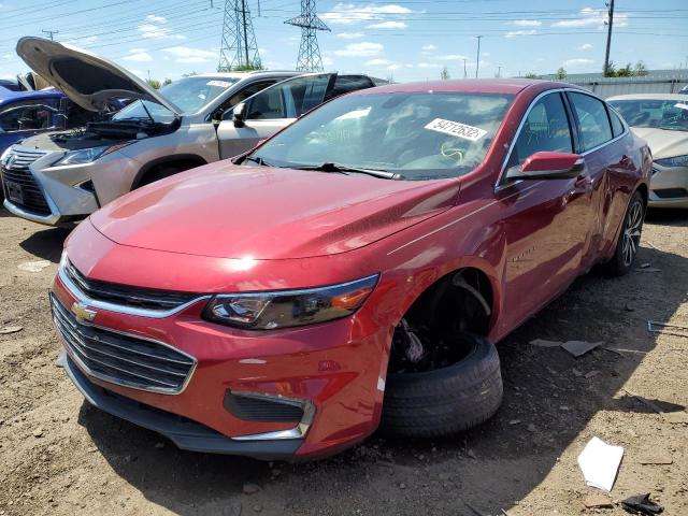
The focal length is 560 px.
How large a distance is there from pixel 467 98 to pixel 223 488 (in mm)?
2506

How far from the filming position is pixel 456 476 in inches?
94.4

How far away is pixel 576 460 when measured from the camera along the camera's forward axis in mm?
2529

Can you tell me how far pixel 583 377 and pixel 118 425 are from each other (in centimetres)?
256

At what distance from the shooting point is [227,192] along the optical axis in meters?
2.78

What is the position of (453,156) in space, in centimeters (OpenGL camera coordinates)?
(57, 53, -295)

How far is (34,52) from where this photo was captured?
554cm

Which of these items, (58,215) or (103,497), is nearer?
(103,497)

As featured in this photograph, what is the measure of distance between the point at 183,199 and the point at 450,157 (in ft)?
4.55

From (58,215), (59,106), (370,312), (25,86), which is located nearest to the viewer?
(370,312)

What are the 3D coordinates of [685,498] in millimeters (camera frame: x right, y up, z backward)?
(1405, -989, -2307)

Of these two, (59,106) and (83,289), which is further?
(59,106)

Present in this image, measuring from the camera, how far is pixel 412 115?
11.0 ft

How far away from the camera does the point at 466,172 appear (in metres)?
2.80

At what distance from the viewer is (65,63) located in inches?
223

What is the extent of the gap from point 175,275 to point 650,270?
187 inches

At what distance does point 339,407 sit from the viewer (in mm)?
2078

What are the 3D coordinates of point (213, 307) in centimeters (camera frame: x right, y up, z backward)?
(-46, -18, -199)

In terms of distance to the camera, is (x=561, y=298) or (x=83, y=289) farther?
(x=561, y=298)

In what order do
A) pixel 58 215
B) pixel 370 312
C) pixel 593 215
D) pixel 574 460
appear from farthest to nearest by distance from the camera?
pixel 58 215 > pixel 593 215 > pixel 574 460 > pixel 370 312

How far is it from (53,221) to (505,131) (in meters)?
4.30

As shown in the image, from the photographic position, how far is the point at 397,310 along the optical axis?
217cm

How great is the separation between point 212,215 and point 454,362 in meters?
1.35
